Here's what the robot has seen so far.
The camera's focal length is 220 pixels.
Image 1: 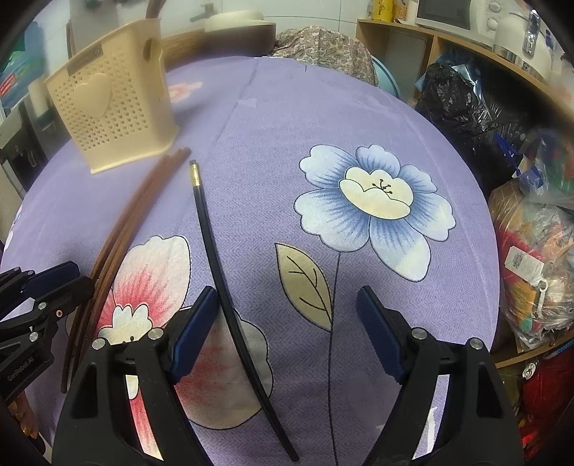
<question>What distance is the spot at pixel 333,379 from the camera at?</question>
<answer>93 millimetres</answer>
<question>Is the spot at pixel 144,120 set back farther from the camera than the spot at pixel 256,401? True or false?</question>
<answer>True</answer>
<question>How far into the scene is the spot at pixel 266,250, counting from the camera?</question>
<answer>139 millimetres</answer>
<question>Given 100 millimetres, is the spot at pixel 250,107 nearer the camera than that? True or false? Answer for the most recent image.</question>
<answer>False</answer>
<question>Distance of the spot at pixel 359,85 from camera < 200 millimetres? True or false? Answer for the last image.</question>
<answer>False</answer>
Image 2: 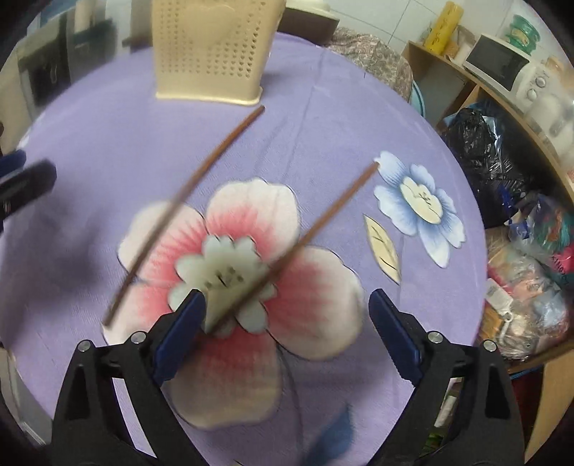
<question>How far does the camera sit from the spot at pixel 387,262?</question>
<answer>160 millimetres</answer>
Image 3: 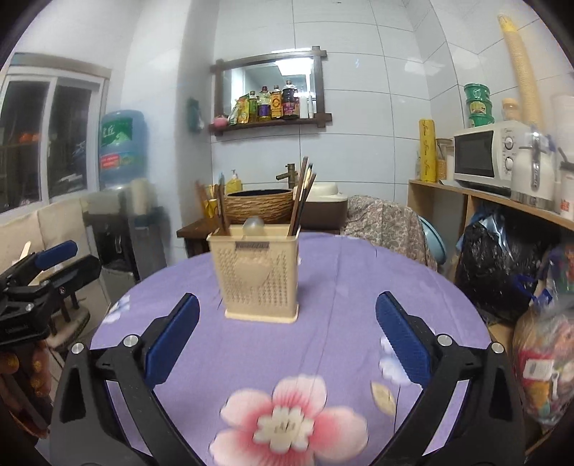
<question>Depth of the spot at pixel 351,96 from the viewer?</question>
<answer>1143 millimetres</answer>
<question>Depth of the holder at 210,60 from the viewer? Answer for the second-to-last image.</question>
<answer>170 millimetres</answer>
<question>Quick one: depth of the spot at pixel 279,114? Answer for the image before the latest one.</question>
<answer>227 millimetres</answer>
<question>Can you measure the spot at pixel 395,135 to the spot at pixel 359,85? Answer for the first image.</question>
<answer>190 millimetres</answer>
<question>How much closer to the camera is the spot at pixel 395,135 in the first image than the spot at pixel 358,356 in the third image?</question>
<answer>44 millimetres</answer>
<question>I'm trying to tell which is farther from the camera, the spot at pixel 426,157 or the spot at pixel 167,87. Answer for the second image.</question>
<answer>The spot at pixel 426,157</answer>
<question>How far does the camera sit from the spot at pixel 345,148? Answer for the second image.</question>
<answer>222 millimetres</answer>
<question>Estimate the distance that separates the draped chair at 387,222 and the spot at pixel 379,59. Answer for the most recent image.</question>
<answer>1124 millimetres</answer>
